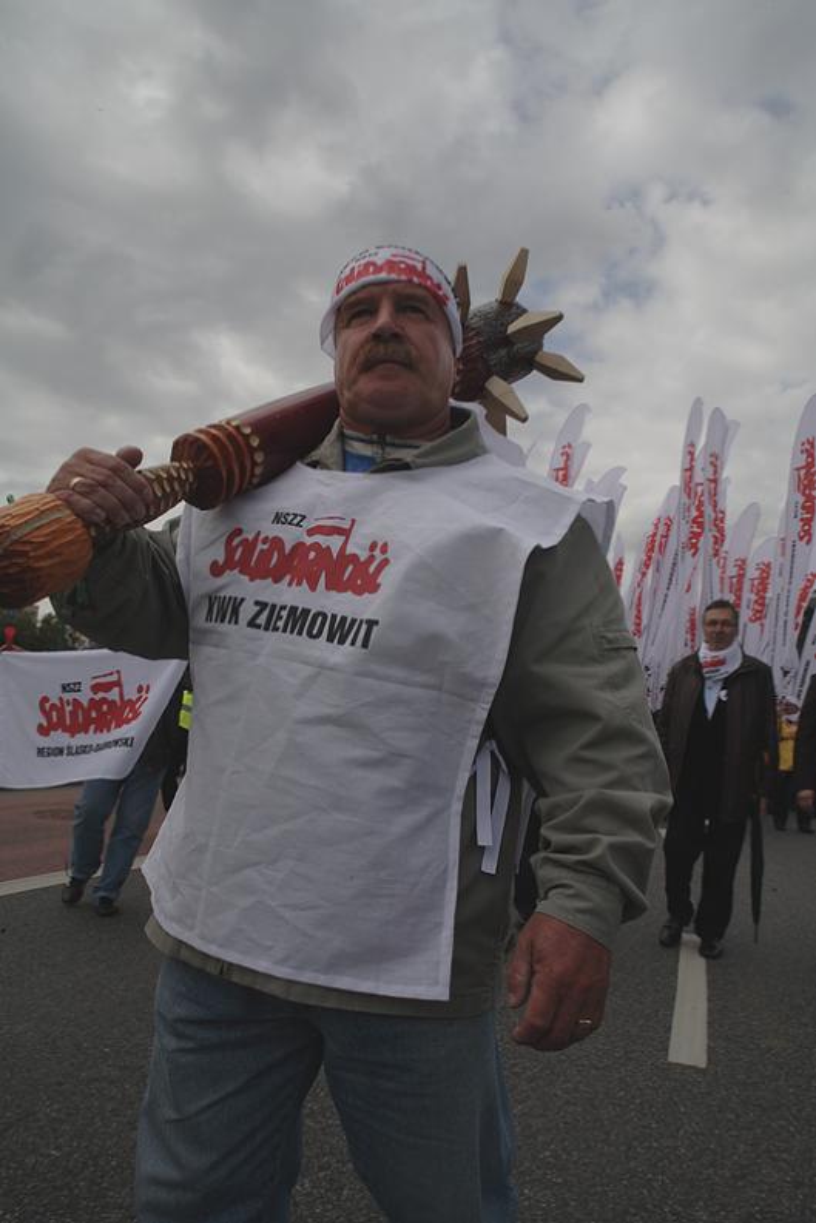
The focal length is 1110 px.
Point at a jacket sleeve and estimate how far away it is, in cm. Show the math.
Position in the image: (582, 737)
Edges: (573, 525), (606, 944)
Span in the image = √((606 − 573)² + (944 − 525)²) = 420 px
True span ≈ 56.0 cm
Depth = focal length × true span ÷ span in the image = 1110 × 56.0 ÷ 420 = 148.0 cm
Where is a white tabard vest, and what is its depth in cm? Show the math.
Position in the image: (344, 714)
Edges: (275, 973), (404, 474)
Span in the image = √((404 − 275)² + (973 − 474)²) = 515 px
True span ≈ 69.1 cm
Depth = focal length × true span ÷ span in the image = 1110 × 69.1 ÷ 515 = 148.9 cm
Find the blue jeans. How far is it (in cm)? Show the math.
Position in the image: (269, 1080)
Edges: (148, 1089), (509, 1126)
Span in the image = √((509 − 148)² + (1126 − 1089)²) = 363 px
True span ≈ 48.5 cm
Depth = focal length × true span ÷ span in the image = 1110 × 48.5 ÷ 363 = 148.3 cm
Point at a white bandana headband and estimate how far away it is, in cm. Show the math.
Position in the image: (391, 272)
Edges: (332, 290), (451, 284)
Span in the image = √((451 − 332)² + (290 − 284)²) = 119 px
True span ≈ 19.4 cm
Depth = focal length × true span ÷ span in the image = 1110 × 19.4 ÷ 119 = 181.0 cm
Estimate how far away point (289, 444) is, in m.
1.776
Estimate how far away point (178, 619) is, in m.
1.741
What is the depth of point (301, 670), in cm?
149.5
